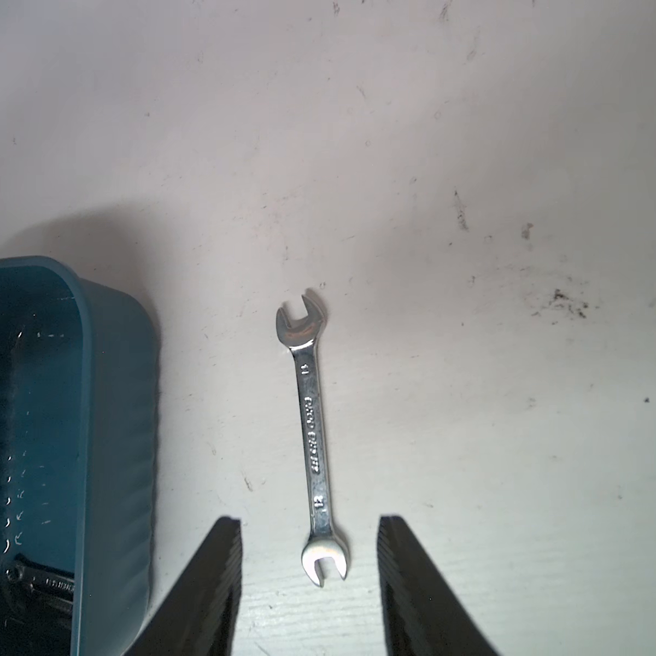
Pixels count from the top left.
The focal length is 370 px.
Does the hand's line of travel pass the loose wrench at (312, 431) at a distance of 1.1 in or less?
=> no
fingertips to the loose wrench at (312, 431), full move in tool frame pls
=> right 0.2 in, down 2.3 in, forward 4.0 in
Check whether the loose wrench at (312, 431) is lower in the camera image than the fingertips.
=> no
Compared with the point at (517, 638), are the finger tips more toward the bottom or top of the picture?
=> top
